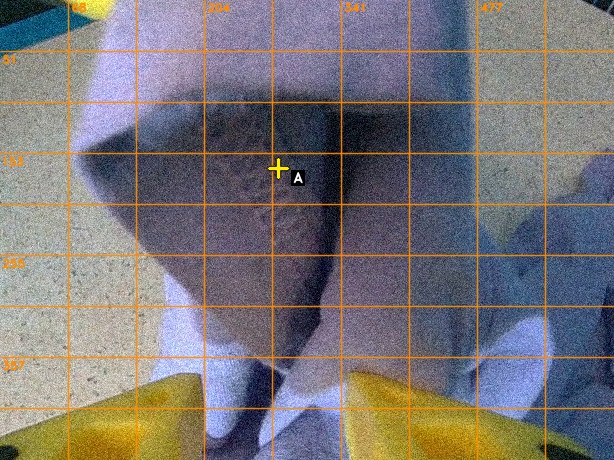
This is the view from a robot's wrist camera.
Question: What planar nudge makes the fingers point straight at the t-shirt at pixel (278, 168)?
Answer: That's 0 mm to the right and 51 mm up.

